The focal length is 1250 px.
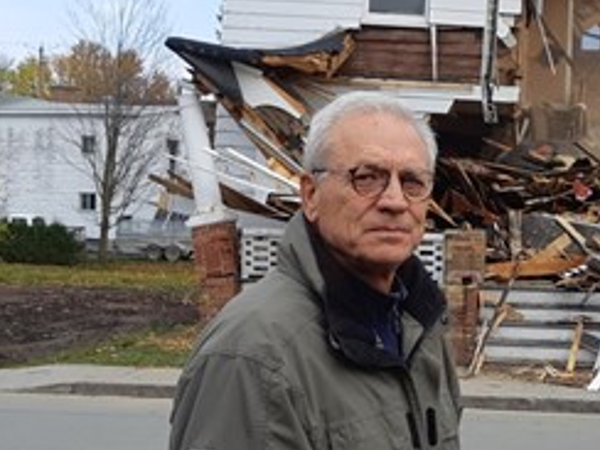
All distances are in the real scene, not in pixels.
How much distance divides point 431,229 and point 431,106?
2546 millimetres

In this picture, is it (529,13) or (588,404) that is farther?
(529,13)

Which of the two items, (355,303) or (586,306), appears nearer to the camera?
(355,303)

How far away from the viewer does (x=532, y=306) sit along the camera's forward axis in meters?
14.8

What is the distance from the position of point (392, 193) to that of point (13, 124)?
52391 mm

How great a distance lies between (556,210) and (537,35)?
14.4ft

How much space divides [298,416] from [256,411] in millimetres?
77

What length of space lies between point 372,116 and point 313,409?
2.08 ft

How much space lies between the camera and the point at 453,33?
1902cm

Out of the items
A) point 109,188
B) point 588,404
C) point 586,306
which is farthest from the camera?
point 109,188

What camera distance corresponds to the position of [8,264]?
1511 inches

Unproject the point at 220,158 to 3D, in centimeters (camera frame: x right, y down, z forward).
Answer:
(-111, -94, 1795)

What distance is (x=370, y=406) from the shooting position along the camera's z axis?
94.1 inches

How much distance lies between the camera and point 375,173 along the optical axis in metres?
2.52

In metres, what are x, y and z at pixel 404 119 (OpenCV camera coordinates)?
(0.22, -0.22, 2.60)

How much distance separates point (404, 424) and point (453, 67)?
16.9 m

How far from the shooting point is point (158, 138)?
46.7 meters

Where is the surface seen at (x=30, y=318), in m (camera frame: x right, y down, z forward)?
(-4.10, 1.44, 20.06)

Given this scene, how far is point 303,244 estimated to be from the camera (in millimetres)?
2530

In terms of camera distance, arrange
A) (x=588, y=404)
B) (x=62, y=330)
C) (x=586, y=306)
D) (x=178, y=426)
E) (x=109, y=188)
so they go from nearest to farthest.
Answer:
1. (x=178, y=426)
2. (x=588, y=404)
3. (x=586, y=306)
4. (x=62, y=330)
5. (x=109, y=188)

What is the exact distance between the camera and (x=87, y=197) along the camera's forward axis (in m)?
51.9

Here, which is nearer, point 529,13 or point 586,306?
point 586,306

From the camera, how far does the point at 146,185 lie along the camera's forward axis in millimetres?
48467
